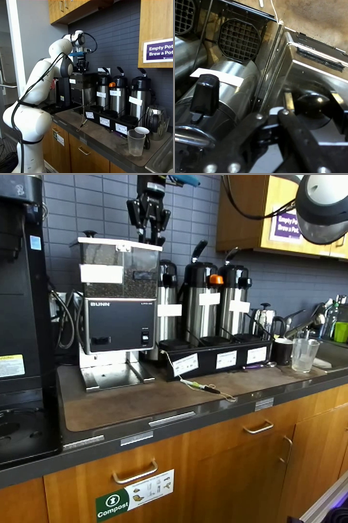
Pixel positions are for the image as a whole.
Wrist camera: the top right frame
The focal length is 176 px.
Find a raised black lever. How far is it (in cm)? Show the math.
Location: (204, 94)
Edges: (201, 118), (210, 74)
Apparent size = √((210 - 201)² + (118 - 74)²) = 45 px
Actual size ≈ 6.7 cm
Distance = focal length × actual size / apparent size = 176 × 6.7 / 45 = 26.2 cm
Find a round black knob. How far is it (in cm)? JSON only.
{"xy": [312, 105], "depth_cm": 15.6}
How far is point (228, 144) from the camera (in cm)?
9.2
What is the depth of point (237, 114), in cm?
33.3
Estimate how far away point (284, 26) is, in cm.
53.2
